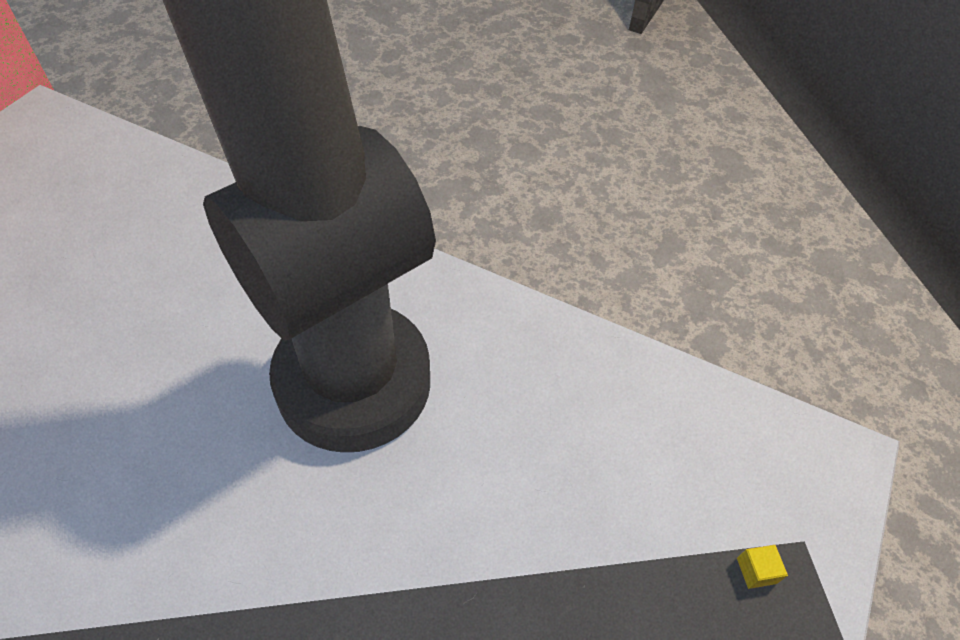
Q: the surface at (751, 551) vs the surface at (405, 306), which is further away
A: the surface at (405, 306)
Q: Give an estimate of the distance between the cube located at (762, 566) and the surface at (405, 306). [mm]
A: 341 millimeters
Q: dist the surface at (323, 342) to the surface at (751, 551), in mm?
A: 318 millimeters
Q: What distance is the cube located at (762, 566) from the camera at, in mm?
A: 472 millimeters
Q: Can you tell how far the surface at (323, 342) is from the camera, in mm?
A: 457 millimeters
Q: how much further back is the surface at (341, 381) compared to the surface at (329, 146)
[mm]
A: 140 millimeters
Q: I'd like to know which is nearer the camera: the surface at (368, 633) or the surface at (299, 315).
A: the surface at (299, 315)
